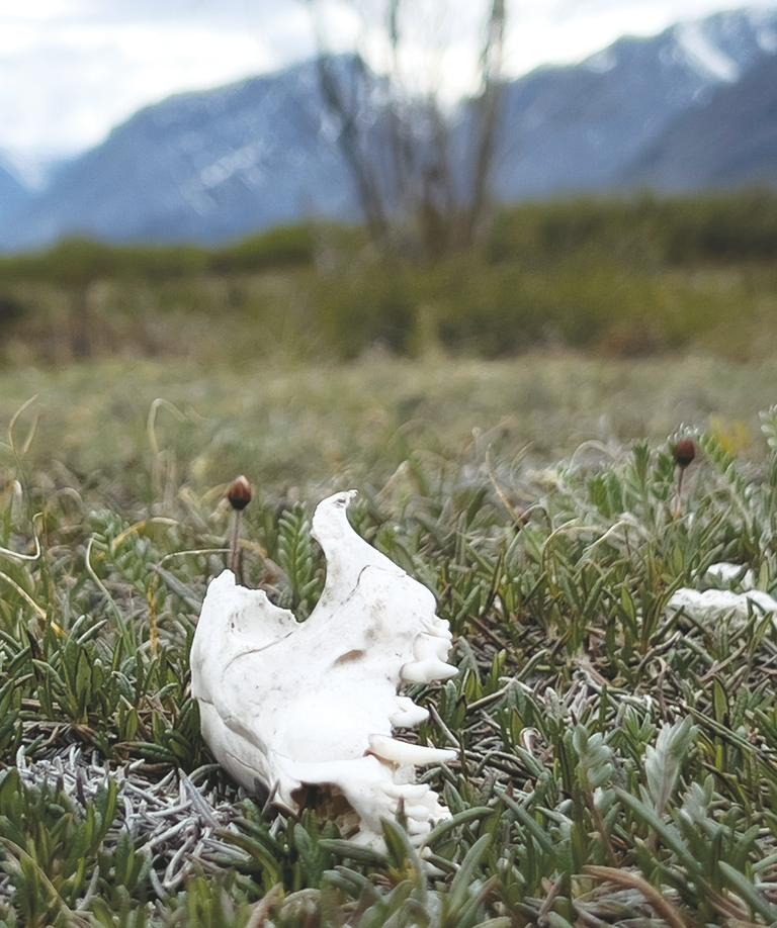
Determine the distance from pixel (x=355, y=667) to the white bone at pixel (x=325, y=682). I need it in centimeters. approximately 0.8 cm
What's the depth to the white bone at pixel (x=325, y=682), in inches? approximately 14.8 in
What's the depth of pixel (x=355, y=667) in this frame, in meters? approximately 0.378 m
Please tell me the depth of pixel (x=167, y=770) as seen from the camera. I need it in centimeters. approximately 41.2 cm
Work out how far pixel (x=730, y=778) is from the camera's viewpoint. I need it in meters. approximately 0.386 m
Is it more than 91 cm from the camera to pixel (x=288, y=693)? no
